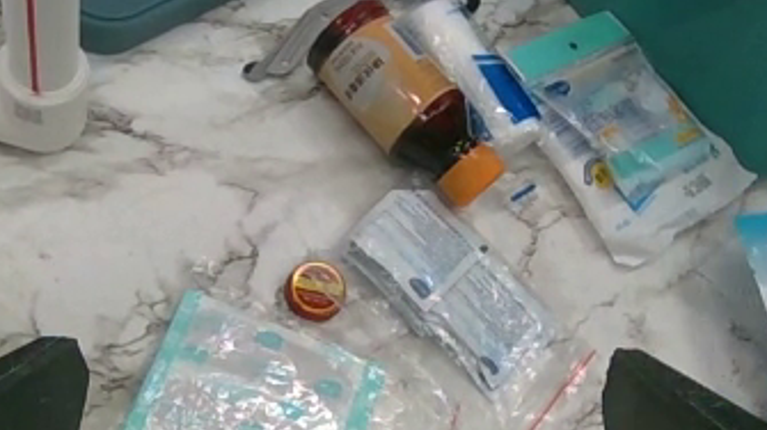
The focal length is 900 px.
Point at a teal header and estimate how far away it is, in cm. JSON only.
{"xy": [571, 46], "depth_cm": 46.2}
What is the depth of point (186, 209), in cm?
38.4
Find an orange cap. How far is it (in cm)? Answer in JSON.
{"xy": [470, 174], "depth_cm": 39.9}
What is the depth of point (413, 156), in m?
0.405
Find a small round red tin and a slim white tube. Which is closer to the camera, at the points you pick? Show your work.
Small round red tin: pixel (314, 289), depth ~ 38.1 cm
Slim white tube: pixel (481, 88), depth ~ 42.4 cm
Depths: 38.1 < 42.4
Answer: small round red tin
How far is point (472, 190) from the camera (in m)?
0.402
